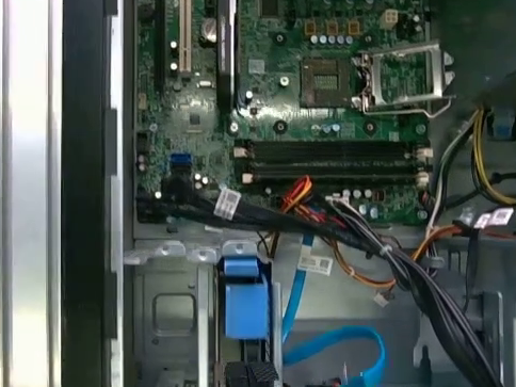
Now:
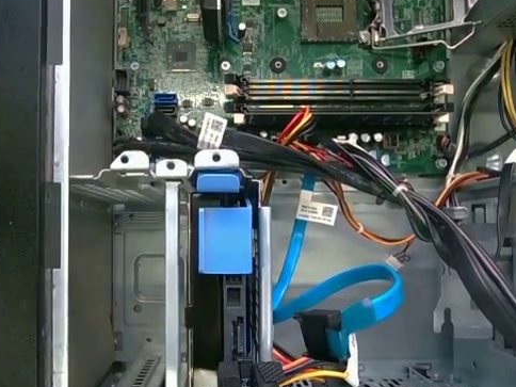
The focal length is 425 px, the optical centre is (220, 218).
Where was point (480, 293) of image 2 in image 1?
[449, 344]
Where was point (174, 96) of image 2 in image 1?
[188, 156]
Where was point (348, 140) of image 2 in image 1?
[341, 198]
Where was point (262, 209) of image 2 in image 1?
[275, 285]
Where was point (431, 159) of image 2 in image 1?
[413, 210]
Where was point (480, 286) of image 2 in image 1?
[449, 337]
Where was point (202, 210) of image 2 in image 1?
[228, 288]
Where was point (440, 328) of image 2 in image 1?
[419, 364]
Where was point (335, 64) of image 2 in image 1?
[330, 128]
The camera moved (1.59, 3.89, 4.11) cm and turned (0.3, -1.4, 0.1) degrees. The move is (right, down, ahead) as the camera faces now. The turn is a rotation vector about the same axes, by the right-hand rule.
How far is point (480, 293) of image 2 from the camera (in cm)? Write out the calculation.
In image 1: (449, 344)
Lens distortion: small
Without the rotation = (449, 344) rotated by (-0.3, 1.4, -0.1) degrees = (463, 348)
Disparity in y = 348 - 293 = 55 px
Pixels from centre = 348 - 218 = 130 px
Depth = (focal length × move down - pixels from centre × move ahead) / disparity = (425 × 3.89 - 130 × 4.11) / 55 = (1653.25 - 534.3) / 55 = 1118.95 / 55 = 20.3 cm
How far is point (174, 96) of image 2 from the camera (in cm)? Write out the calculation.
In image 1: (188, 156)
Lens distortion: small
Without the rotation = (188, 156) rotated by (-0.3, 1.4, -0.1) degrees = (198, 158)
Disparity in y = 158 - 96 = 62 px
Pixels from centre = 158 - 218 = -60 px
Depth = (focal length × move down - pixels from centre × move ahead) / disparity = (425 × 3.89 - (-60) × 4.11) / 62 = (1653.25 - (-246.6)) / 62 = 1899.85 / 62 = 30.6 cm
